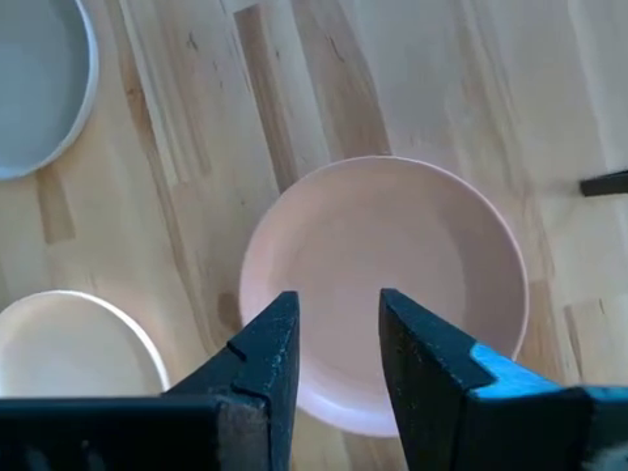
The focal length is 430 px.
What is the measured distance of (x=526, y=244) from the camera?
0.303 m

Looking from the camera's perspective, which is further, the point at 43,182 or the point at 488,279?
the point at 43,182

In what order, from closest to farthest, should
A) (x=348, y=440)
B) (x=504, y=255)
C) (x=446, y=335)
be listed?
(x=446, y=335), (x=504, y=255), (x=348, y=440)

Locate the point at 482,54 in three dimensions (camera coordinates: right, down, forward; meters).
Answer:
(0.116, -0.126, 0.297)

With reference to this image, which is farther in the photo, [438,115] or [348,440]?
[348,440]

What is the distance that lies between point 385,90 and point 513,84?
0.285ft

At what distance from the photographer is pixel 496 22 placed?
0.294 metres

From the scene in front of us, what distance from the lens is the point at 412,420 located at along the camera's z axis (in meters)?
0.082

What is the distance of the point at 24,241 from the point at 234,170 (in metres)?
0.205

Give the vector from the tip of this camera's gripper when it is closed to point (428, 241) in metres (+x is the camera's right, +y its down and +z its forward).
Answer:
(0.076, -0.014, 0.203)

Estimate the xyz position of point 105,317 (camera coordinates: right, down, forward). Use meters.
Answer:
(-0.179, 0.070, 0.357)

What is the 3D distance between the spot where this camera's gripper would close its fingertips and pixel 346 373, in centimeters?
23.8

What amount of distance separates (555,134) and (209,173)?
0.824 feet

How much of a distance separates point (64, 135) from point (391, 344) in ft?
1.183

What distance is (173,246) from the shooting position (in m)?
0.343

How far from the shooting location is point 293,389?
0.087 m

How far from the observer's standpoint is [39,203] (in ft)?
1.178

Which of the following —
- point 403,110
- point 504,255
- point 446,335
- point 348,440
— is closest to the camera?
point 446,335

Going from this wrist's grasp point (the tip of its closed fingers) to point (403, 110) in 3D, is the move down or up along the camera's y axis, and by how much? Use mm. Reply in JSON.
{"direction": "up", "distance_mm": 109}

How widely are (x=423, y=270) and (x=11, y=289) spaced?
358 millimetres

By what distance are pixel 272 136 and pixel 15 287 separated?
0.886 feet

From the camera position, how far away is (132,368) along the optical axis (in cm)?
35.7

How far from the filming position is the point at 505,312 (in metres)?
0.289

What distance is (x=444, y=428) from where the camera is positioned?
0.069m

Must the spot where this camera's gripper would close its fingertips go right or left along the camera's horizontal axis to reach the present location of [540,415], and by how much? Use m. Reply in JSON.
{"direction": "right", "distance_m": 0.017}

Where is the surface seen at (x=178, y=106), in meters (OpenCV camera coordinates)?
(-0.108, -0.102, 0.333)

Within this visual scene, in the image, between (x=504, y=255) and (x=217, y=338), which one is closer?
(x=504, y=255)
